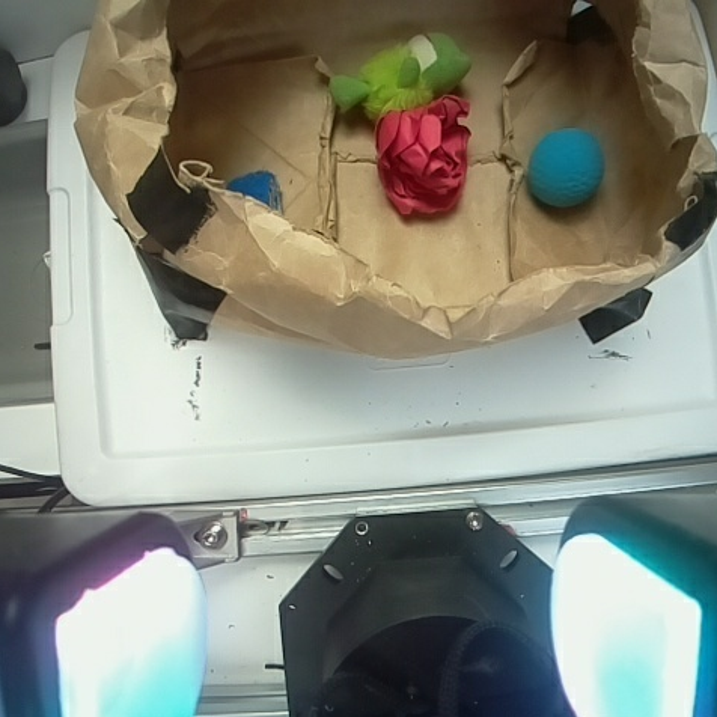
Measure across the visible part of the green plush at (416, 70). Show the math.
True size ≈ 7.1 cm
Endpoints: (340, 109), (460, 49)
Apparent size = √((460 − 340)² + (109 − 49)²) = 134 px
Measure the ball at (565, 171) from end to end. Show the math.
True size ≈ 4.2 cm
Endpoints: (565, 128), (565, 207)
Apparent size = 207 − 128 = 79 px
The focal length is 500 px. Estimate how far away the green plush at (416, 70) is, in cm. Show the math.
Depth = focal length × true size / apparent size = 500 × 7.1 / 134 = 26.5 cm
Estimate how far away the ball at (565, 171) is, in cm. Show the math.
Depth = focal length × true size / apparent size = 500 × 4.2 / 79 = 26.6 cm
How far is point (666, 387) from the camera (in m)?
0.276
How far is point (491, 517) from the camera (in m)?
0.257
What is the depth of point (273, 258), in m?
0.163
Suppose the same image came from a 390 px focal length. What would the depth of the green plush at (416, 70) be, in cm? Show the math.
Depth = focal length × true size / apparent size = 390 × 7.1 / 134 = 20.7 cm
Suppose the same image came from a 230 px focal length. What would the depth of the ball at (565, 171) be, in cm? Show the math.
Depth = focal length × true size / apparent size = 230 × 4.2 / 79 = 12.2 cm
